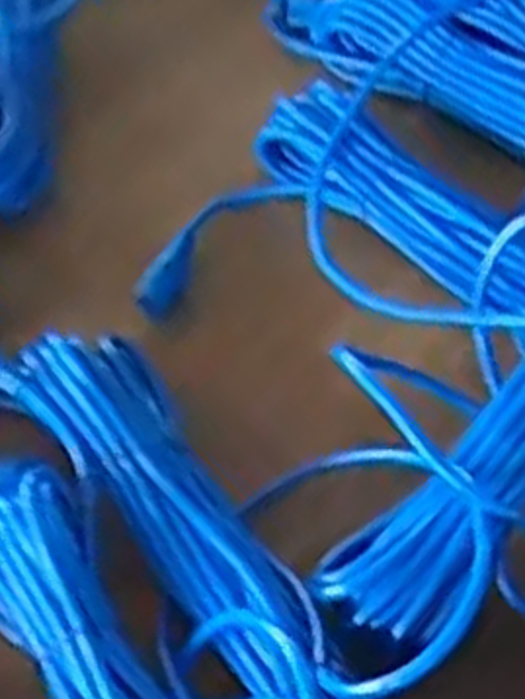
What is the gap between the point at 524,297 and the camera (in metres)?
0.744

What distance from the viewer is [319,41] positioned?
0.940 metres

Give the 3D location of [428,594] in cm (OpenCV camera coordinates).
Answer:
(7.9, 11.7, 60.7)

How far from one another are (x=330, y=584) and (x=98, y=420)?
0.155 meters

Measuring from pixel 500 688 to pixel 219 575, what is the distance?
310 mm

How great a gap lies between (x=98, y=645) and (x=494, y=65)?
0.484m

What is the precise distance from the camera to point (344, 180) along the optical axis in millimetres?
819

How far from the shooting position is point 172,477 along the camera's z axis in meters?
0.666

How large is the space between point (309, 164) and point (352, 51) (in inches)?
5.30

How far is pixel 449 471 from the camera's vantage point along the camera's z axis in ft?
2.001

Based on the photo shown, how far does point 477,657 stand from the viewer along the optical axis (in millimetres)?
857

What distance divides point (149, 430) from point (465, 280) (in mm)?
212

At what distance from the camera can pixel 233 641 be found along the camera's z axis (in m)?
0.602

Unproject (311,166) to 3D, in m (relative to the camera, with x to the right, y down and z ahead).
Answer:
(0.031, -0.114, 0.832)

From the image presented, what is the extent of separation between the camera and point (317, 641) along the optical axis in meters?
0.610

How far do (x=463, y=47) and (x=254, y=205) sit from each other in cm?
18.1

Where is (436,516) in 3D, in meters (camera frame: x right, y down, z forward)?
(0.083, 0.079, 0.608)

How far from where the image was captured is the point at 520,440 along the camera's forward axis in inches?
25.00
